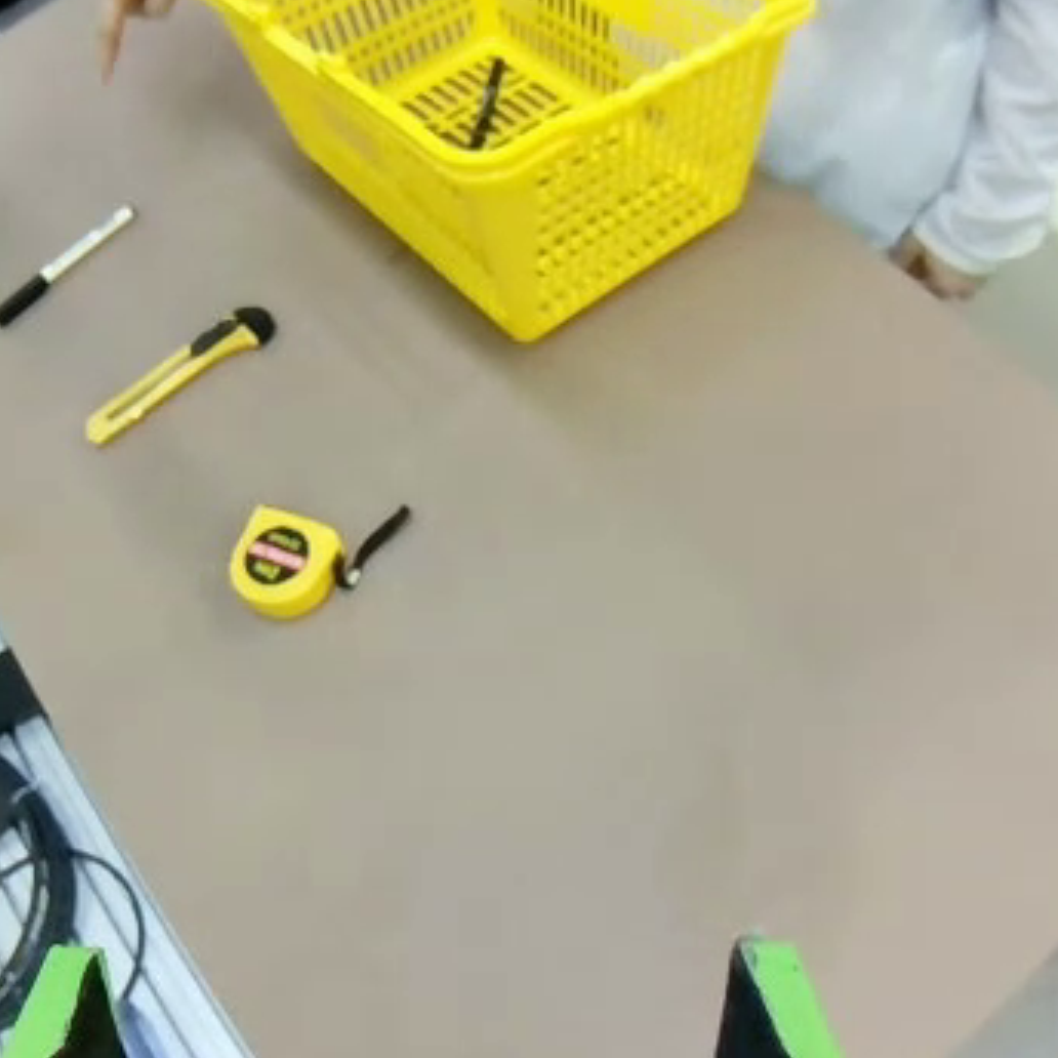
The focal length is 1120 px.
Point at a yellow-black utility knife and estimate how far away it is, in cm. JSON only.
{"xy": [182, 373], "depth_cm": 71.5}
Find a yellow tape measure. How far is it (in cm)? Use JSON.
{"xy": [287, 558], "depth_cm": 62.4}
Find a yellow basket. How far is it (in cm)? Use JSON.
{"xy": [659, 93], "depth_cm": 51.0}
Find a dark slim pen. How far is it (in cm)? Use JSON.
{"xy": [490, 93], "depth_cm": 77.6}
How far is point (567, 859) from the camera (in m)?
0.54
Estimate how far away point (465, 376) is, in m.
0.68
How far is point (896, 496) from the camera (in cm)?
59.0
